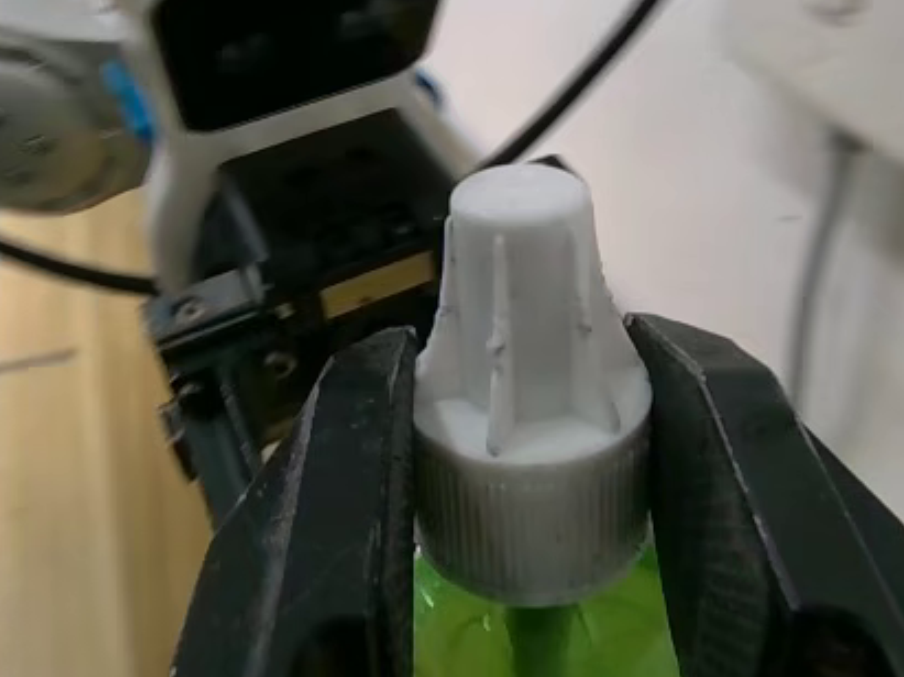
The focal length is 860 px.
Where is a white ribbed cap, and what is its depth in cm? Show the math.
Location: (531, 376)
Edge pixels: (533, 165), (533, 605)
Apparent size = 605 - 165 = 440 px
True size: about 4.5 cm
Depth = focal length * true size / apparent size = 860 * 4.5 / 440 = 8.8 cm
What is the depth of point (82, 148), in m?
0.206
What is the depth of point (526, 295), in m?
0.083
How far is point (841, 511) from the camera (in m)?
0.065
